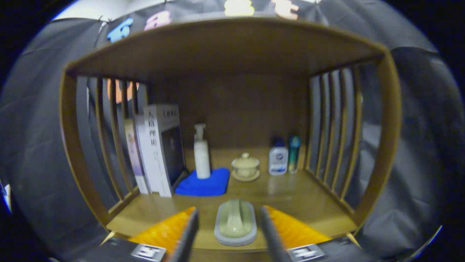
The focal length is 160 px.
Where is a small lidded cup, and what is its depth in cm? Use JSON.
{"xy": [245, 166], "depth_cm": 45.7}
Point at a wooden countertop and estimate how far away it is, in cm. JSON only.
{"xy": [303, 203], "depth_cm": 33.6}
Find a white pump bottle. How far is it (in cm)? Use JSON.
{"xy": [201, 151], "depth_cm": 48.1}
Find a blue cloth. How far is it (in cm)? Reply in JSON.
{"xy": [204, 183], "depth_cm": 43.3}
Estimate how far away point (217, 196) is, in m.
0.40
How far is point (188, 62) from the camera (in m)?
0.30
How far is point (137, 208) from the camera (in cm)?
31.8
